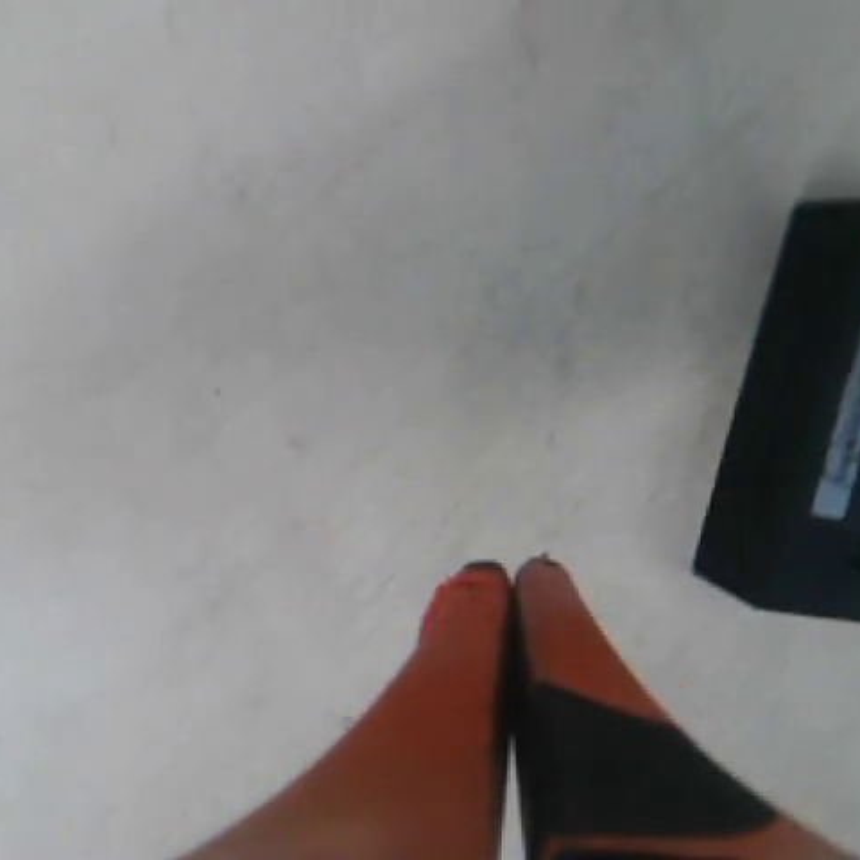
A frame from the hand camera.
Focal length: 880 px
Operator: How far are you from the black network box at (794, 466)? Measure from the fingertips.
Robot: 0.086 meters
